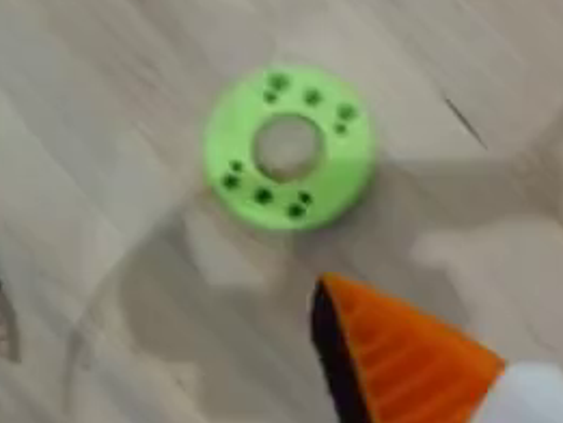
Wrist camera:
[request] Depth reading at the spot at pixel (x=29, y=83)?
1: 44.0 cm 2: 15.0 cm 3: 21.5 cm 4: 30.7 cm
[reply] 1
[request] Quick one: depth of the spot at pixel (x=121, y=275)?
1: 22.9 cm 2: 44.6 cm 3: 169.3 cm 4: 86.9 cm
[reply] 2
[request] From the camera's point of view, is the spot at pixel (x=85, y=55) or the spot at pixel (x=507, y=391) farther away?
1: the spot at pixel (x=85, y=55) 2: the spot at pixel (x=507, y=391)
[reply] 1
[request] Compute the norm of the vector from the spot at pixel (x=326, y=229) to the spot at pixel (x=85, y=55).
1: 5.0 cm 2: 9.1 cm 3: 16.7 cm 4: 2.7 cm
[reply] 3
